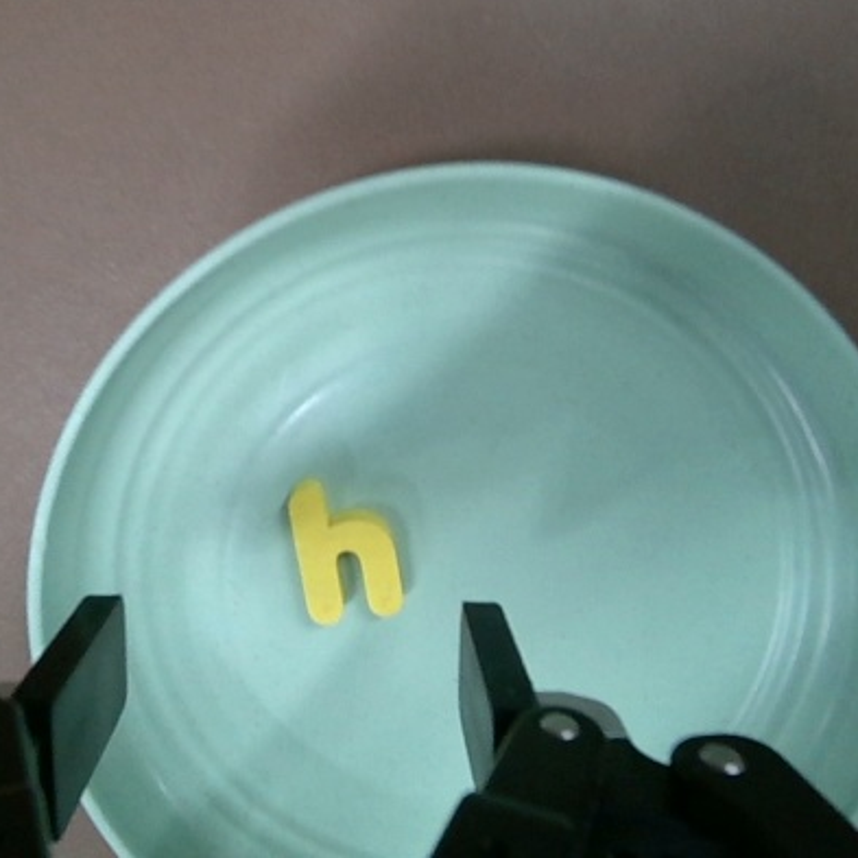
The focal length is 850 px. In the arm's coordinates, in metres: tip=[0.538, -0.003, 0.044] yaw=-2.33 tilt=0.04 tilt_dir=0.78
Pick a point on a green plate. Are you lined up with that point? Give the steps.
Green plate: pixel (608, 426)
Going straight down, the gripper lands at: (308, 589)
Error right in the image: about 0.072 m
Error up in the image: about 0.037 m
Image right, in the arm's axes = (cos(yaw), sin(yaw)) = (cos(-2.33), sin(-2.33)) = (-0.688, -0.725)
Image up, in the arm's axes = (-sin(yaw), cos(yaw)) = (0.725, -0.688)
Move = error right * image right + error up * image up = 0.072 * (-0.688, -0.725) + 0.037 * (0.725, -0.688) = (-0.023, -0.078) m
Goal = tip + move = (0.538, -0.003) + (-0.023, -0.078) = (0.515, -0.081) m
Distance to move = sqrt((-0.023)^2 + (-0.078)^2) = 0.081 m
Lined up (within 0.02 m)? 0.081 >= 0.02, so no
